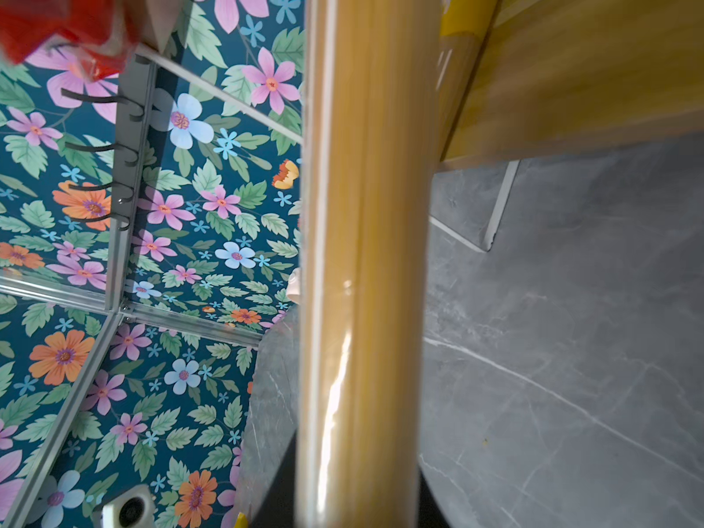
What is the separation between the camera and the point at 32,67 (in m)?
0.357

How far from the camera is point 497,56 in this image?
161 mm

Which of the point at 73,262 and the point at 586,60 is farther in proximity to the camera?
the point at 73,262

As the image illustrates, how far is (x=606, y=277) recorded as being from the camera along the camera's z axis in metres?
0.229

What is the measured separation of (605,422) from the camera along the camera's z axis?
0.207 m

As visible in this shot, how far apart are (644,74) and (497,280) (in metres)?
0.225

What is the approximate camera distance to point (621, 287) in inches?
8.69

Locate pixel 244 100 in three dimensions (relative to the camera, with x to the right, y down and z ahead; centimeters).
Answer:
(-15.1, -21.7, 40.5)

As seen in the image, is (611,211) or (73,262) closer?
(611,211)

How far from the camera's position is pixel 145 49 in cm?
16.7

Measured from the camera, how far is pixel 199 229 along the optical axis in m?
0.592

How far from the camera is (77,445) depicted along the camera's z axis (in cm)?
64.8

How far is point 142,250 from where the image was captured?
2.076ft

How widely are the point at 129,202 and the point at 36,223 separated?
10.35 inches

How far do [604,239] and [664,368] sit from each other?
0.094 m

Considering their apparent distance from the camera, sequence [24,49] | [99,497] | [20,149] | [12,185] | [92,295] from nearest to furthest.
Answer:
1. [24,49]
2. [20,149]
3. [12,185]
4. [99,497]
5. [92,295]

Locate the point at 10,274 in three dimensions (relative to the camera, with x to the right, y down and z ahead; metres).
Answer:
(-0.792, 0.021, 0.670)

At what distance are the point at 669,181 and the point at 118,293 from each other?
94.5 cm

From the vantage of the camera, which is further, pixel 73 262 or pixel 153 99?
pixel 73 262

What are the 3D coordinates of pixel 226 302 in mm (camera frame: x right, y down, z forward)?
(-347, 99, 814)

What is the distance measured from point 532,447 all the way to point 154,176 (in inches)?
23.96

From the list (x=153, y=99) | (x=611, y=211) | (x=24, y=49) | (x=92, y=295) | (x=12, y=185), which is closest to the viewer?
(x=24, y=49)

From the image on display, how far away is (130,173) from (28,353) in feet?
1.835
